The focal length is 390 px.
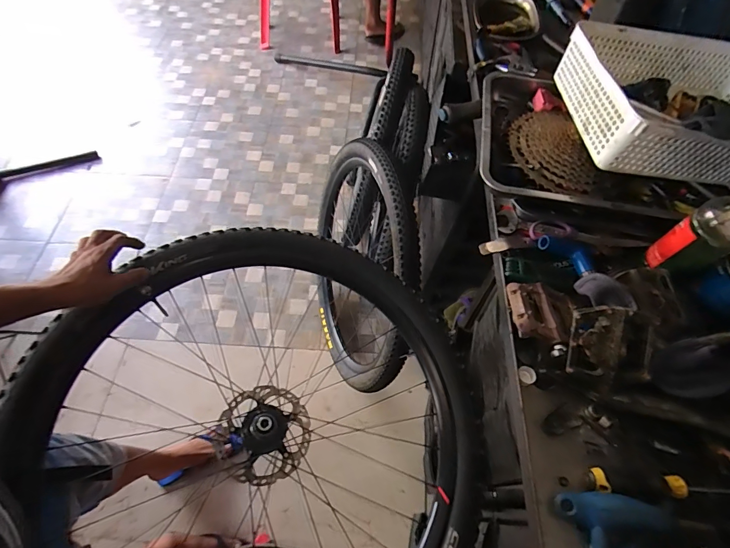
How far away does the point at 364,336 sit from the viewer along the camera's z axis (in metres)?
1.443

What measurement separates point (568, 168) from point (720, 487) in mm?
433

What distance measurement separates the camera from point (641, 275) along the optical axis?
51.2cm

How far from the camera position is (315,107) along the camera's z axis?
2.056 m

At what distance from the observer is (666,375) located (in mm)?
467

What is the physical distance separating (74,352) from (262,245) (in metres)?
0.339

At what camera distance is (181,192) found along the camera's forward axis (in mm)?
1772

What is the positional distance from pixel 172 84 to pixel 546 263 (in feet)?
7.357

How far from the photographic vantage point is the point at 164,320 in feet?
4.716

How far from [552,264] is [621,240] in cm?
10.8

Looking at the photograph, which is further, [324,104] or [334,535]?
[324,104]

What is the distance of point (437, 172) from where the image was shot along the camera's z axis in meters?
0.920

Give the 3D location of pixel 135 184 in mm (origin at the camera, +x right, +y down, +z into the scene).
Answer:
(-1022, -399, 1753)

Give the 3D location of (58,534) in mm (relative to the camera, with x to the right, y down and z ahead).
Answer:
(-424, 360, 544)

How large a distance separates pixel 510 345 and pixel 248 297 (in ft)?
3.851

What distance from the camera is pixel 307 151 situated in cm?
188.4

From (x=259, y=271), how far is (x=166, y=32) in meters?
1.796

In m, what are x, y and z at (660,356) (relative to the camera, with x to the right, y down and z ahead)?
(0.355, 0.099, 0.473)

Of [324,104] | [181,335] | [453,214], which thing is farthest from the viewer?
[324,104]

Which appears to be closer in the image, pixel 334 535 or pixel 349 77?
pixel 334 535

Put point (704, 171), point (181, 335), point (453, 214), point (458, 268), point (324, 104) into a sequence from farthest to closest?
point (324, 104) → point (181, 335) → point (458, 268) → point (453, 214) → point (704, 171)

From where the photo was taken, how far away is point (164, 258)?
67.9 cm

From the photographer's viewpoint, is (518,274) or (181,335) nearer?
(518,274)
